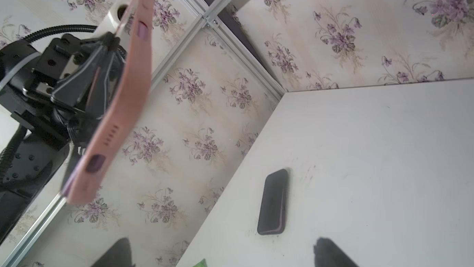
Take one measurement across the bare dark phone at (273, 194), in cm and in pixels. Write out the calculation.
True size ≈ 14.9 cm
Endpoints: (270, 234), (275, 171)
Size in pixels = √((275 - 270)² + (234 - 171)²) = 63 px
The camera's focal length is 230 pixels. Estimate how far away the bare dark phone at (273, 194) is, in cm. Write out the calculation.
Distance = focal length · true size / size in pixels = 230 · 14.9 / 63 = 54.4 cm
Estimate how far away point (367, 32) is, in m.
0.508
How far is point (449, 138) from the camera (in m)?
0.365
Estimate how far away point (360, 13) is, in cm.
49.1
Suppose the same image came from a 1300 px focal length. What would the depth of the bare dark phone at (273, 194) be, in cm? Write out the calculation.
Distance = focal length · true size / size in pixels = 1300 · 14.9 / 63 = 307.5 cm
